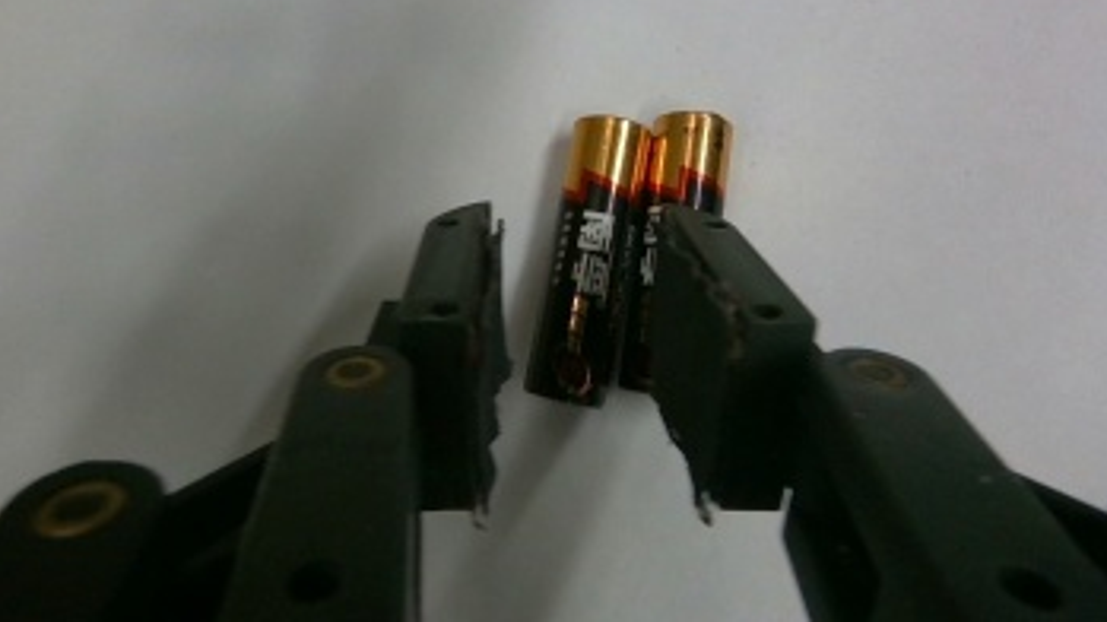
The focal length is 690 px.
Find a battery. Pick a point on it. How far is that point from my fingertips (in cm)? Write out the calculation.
Where the fingertips would meet: at (569, 287), depth ≈ 11.4 cm
Battery: at (597, 239), depth ≈ 11.6 cm
Forward = object depth − fingertip depth = 11.6 − 11.4 = 0.2 cm
Right of the fingertips ≈ 0.5 cm
Down from the fingertips ≈ -0.8 cm
Total distance = √(forward² + right² + down²) = √(0.2² + 0.5² + (-0.8)²) = 1.0 cm
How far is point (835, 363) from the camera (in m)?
0.07
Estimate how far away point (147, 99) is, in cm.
13.0
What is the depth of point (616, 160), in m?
0.12
